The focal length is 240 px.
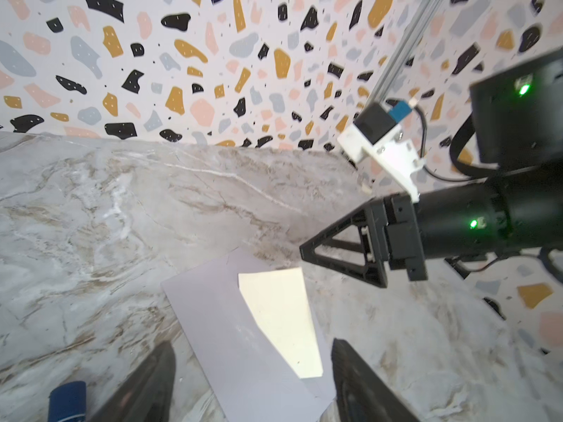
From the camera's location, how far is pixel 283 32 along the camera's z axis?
1.697 feet

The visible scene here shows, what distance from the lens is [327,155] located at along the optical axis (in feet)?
2.473

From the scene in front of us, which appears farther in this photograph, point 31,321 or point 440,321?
point 440,321

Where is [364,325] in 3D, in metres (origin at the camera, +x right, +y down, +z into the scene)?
(0.122, 0.162, 0.367)

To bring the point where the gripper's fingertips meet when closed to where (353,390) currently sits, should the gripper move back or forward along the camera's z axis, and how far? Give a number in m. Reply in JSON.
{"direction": "back", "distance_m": 0.017}

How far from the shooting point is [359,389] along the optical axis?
7.0 cm

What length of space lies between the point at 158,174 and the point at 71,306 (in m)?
0.251

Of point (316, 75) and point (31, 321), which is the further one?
point (316, 75)

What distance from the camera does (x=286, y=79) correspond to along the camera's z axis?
1.927 feet

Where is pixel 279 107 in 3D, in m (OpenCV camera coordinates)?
(-0.010, -0.248, 0.627)

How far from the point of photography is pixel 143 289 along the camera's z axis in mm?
273

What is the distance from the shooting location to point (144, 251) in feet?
1.006

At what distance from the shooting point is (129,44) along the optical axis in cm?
39.9

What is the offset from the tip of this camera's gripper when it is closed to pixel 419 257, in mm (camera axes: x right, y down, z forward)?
(116, -21, 103)

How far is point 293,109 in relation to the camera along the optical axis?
0.650 m

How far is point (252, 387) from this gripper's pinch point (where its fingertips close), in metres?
0.204

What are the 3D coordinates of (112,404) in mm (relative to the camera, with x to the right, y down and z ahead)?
(-47, 50, 58)

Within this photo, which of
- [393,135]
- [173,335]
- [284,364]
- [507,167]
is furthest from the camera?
[284,364]

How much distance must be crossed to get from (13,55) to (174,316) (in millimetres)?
453

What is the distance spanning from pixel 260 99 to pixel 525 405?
69.5 cm

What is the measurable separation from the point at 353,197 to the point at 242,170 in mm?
291

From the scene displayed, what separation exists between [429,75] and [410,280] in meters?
0.644

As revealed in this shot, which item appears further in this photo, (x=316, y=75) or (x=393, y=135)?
(x=316, y=75)

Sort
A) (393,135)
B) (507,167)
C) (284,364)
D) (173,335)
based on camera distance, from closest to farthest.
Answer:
(507,167)
(393,135)
(173,335)
(284,364)

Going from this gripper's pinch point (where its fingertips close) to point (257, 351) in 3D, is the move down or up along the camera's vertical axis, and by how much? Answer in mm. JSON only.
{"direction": "down", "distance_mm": 104}

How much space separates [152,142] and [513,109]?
53.2 centimetres

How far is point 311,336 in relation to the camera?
1.047 ft
